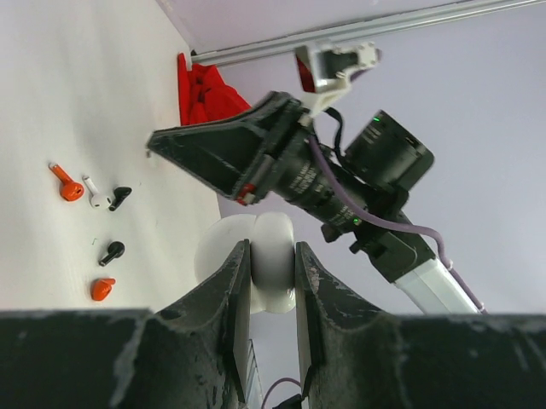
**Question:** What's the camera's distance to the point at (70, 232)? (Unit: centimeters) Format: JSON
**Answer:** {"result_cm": 26.4}

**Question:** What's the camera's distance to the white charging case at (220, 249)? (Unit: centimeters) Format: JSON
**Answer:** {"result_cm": 16.0}

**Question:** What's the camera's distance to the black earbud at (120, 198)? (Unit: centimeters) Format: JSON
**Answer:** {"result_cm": 34.1}

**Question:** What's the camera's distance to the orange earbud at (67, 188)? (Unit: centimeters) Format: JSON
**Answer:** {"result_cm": 26.2}

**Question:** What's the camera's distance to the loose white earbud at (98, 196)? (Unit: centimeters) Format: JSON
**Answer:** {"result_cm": 30.2}

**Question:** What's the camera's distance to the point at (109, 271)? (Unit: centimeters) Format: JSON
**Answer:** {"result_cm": 30.7}

